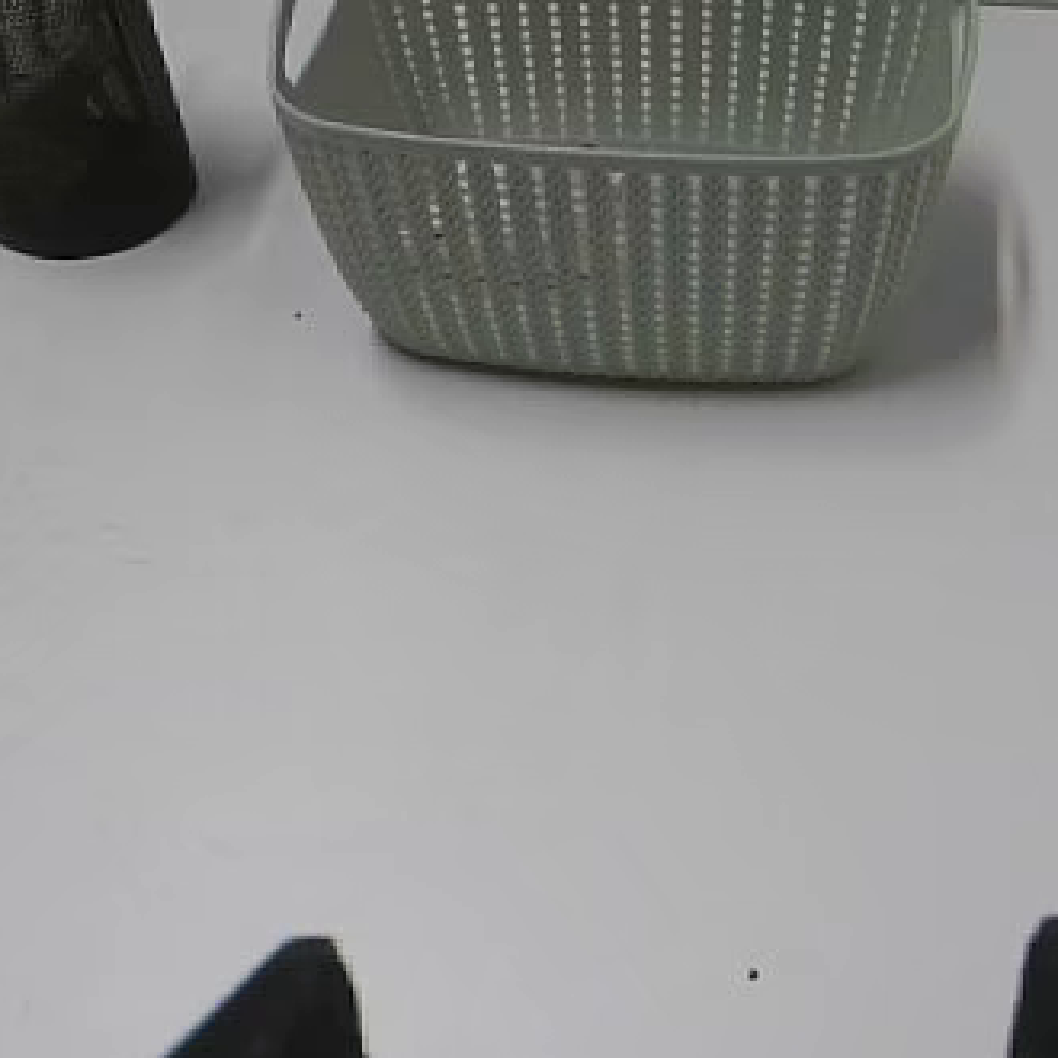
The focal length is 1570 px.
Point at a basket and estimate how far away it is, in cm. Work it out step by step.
Location: (620, 190)
Edge pixels: (309, 192), (934, 192)
Size in the image = 934 - 309 = 625 px
Real size ~ 18.3 cm
Distance from the camera = focal length * real size / size in the image = 1570 * 18.3 / 625 = 46.0 cm
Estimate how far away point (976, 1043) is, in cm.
36.3
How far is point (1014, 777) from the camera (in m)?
0.410
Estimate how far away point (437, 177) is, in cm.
44.7
